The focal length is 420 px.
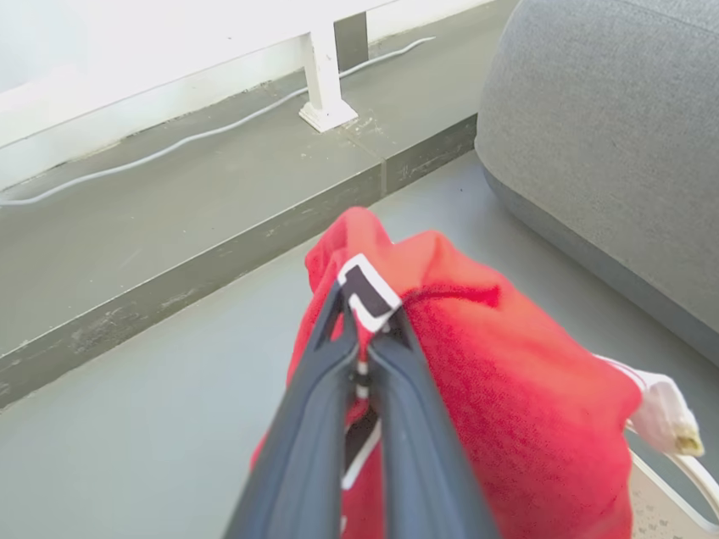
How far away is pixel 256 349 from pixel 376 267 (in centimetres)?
44.7

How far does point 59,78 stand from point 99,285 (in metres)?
0.237

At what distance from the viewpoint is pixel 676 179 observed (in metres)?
0.343

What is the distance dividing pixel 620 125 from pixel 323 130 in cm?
42.4

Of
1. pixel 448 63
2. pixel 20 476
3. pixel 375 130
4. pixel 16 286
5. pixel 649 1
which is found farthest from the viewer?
pixel 448 63

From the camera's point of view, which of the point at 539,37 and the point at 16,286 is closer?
the point at 539,37

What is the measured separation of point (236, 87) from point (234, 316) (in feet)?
1.567

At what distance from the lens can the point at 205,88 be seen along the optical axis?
29.31 inches

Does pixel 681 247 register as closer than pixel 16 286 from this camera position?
Yes

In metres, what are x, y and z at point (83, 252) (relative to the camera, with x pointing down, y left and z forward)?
(-0.023, 0.360, 0.520)

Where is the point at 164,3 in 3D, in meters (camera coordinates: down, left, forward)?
(-0.433, 0.318, 0.641)

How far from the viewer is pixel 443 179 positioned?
2.241 ft

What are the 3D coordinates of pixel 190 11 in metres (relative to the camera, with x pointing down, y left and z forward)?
(-0.438, 0.286, 0.671)

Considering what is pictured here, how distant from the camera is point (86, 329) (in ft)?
1.547

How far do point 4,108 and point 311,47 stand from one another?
1.242 ft

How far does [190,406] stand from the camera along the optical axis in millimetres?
463

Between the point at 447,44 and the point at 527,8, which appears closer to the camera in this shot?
the point at 527,8

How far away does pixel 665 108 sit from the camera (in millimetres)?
329

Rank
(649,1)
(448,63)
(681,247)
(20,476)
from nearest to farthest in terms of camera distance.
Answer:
(649,1)
(681,247)
(20,476)
(448,63)

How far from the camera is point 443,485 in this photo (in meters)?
0.059

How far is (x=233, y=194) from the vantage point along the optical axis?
0.576 metres

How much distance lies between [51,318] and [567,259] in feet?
2.148

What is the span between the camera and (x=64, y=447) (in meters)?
0.437
